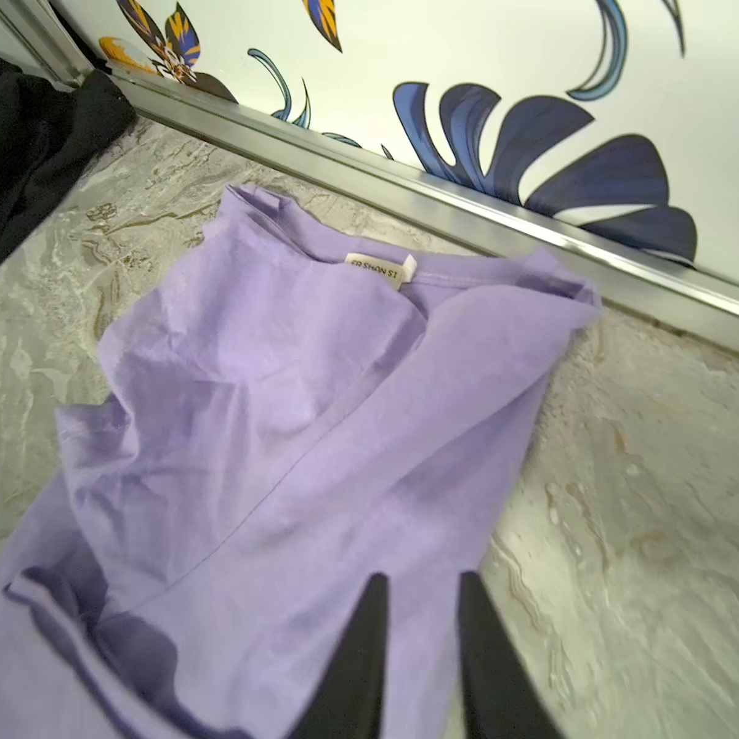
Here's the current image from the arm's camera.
Input: How far do the fingertips need to slide left or right to match up with the lavender shirt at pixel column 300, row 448?
Output: left by 0.062 m
Input: What's the approach-axis offset to the lavender shirt from the fingertips?
Output: 0.095 m
